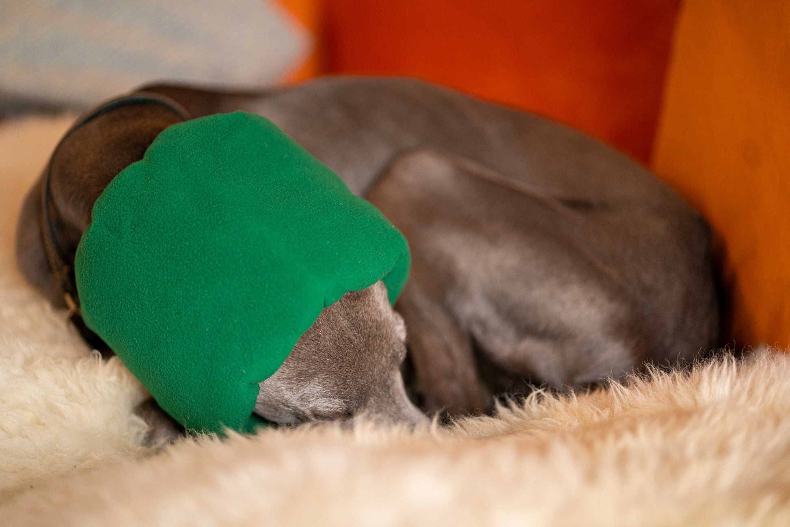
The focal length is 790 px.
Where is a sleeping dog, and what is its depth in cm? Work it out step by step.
Location: (472, 238)
Edge pixels: (50, 172), (714, 300)
Span in the image = √((714 - 50)² + (300 - 172)²) = 676 px
Physical span ≈ 42.2 cm
Distance from the camera = focal length × physical span / span in the image = 790 × 42.2 / 676 = 49.3 cm
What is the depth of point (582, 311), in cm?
47.1
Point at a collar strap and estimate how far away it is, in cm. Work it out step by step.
Location: (51, 212)
Edge pixels: (70, 319), (122, 96)
Span in the image = √((122 - 70)² + (319 - 96)²) = 229 px
Physical span ≈ 11.8 cm
Distance from the camera = focal length × physical span / span in the image = 790 × 11.8 / 229 = 40.7 cm
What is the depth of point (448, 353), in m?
0.486
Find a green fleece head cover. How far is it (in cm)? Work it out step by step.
Location: (224, 263)
Edge pixels: (115, 351), (333, 173)
Span in the image = √((333 - 115)² + (351 - 173)²) = 281 px
Physical span ≈ 12.0 cm
Distance from the camera = focal length × physical span / span in the image = 790 × 12.0 / 281 = 33.7 cm
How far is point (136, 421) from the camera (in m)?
0.379
